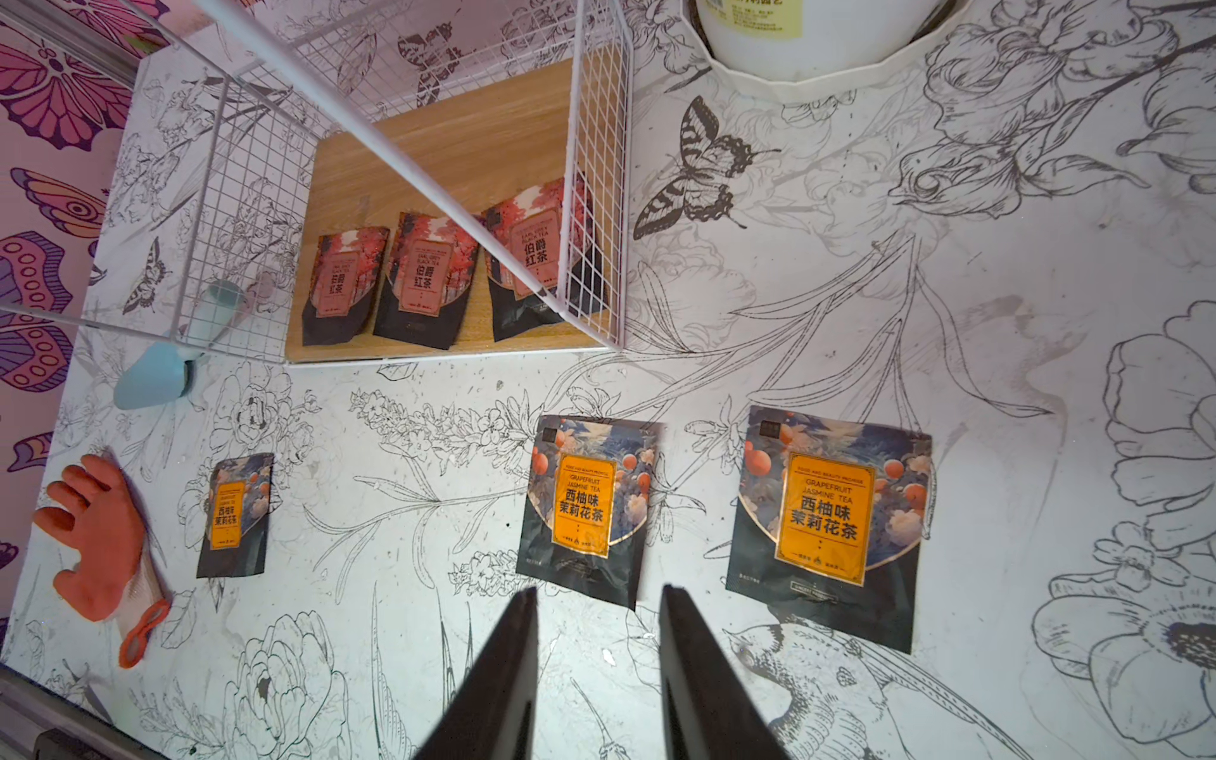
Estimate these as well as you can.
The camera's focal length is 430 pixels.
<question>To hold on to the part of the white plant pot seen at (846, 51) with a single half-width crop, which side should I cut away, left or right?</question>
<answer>left</answer>
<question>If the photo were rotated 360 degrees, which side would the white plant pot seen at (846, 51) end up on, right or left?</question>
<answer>right</answer>
